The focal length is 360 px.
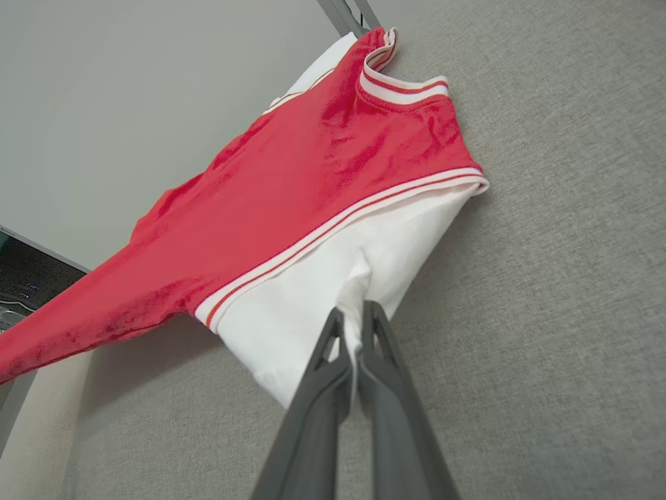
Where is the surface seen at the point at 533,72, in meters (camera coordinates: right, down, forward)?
(0.109, -0.097, 0.198)

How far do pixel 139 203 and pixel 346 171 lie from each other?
2.810ft

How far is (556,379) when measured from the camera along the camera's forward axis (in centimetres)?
11.9

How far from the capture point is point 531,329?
132 mm

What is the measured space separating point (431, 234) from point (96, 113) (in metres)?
0.851

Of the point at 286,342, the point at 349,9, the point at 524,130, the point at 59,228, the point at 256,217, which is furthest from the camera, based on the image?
the point at 59,228

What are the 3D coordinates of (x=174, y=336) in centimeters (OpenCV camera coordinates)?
(-12.8, 7.0, 29.2)

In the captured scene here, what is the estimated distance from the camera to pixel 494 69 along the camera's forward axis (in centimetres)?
22.1

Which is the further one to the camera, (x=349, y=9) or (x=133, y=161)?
(x=133, y=161)

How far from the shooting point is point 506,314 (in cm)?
14.0

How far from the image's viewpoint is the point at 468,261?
0.162 metres

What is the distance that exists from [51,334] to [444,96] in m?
0.309

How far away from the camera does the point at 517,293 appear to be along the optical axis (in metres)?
0.141

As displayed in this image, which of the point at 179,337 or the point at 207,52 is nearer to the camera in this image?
the point at 179,337

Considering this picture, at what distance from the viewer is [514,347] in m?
0.132

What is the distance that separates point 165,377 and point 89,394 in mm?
143

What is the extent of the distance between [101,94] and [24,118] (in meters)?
0.188

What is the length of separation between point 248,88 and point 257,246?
0.611m

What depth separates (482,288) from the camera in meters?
0.152

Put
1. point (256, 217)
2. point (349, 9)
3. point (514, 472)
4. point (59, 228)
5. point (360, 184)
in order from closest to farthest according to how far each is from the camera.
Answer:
point (514, 472) → point (360, 184) → point (256, 217) → point (349, 9) → point (59, 228)

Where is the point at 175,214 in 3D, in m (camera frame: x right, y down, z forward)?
(-0.140, -0.031, 0.331)

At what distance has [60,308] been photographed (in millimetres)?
289

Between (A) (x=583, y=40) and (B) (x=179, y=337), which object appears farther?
(B) (x=179, y=337)
